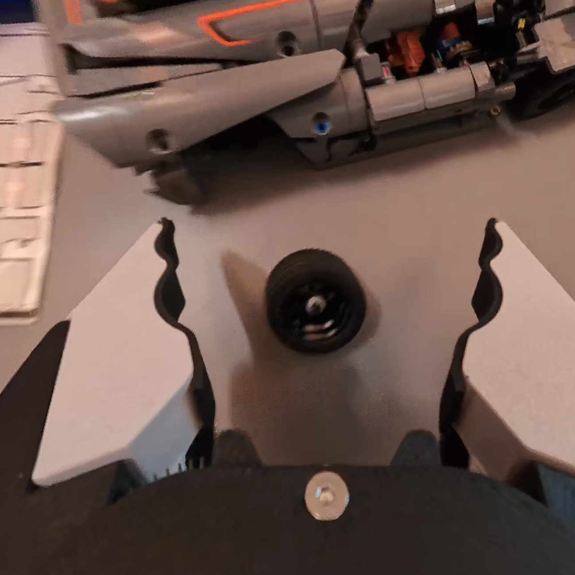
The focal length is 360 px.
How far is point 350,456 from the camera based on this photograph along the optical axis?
0.568 ft

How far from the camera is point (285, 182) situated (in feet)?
0.61

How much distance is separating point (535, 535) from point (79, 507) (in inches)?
2.47

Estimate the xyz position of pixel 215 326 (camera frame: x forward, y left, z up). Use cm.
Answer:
(18.3, 3.3, -1.7)

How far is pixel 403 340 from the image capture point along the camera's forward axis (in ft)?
0.57

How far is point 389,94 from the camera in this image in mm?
135

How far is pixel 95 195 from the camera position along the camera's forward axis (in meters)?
0.19

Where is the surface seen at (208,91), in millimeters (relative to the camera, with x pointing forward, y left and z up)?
(127, 28, 72)

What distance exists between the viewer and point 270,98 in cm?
12.8

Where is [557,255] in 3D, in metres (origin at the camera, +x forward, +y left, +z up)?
(0.171, -0.144, 0.017)

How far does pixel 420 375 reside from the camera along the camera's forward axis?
0.17 meters

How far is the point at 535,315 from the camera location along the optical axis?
0.08 m

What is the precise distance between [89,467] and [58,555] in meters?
0.01

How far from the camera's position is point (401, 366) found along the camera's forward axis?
17.4cm
